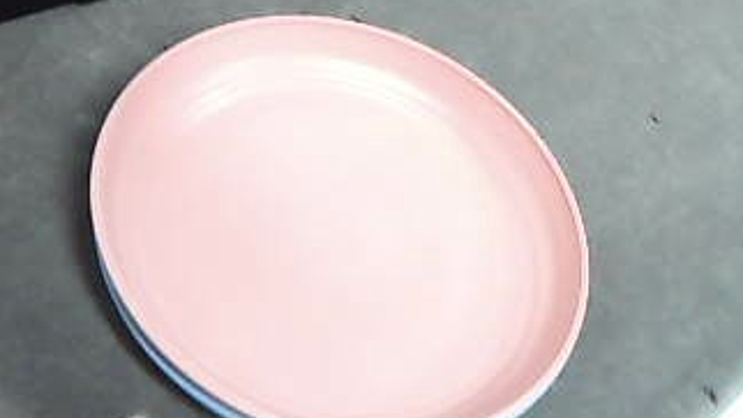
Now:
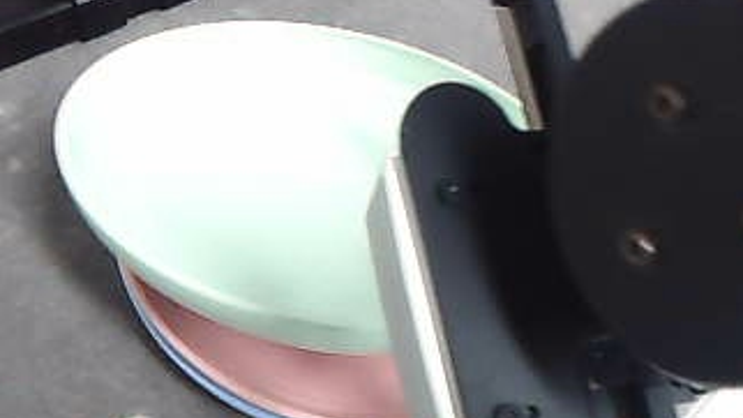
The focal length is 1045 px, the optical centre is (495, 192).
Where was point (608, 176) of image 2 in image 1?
moved
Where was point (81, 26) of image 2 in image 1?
out of view
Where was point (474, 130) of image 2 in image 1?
moved
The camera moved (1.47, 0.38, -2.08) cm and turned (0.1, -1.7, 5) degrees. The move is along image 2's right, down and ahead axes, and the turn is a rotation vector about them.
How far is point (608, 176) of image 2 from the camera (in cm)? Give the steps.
Match in image 1: it moved, so can't triangulate
Depth by eye: about 16.1 cm
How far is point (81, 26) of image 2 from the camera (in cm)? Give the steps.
Match in image 1: out of view, so can't triangulate
Depth by eye: about 48.8 cm
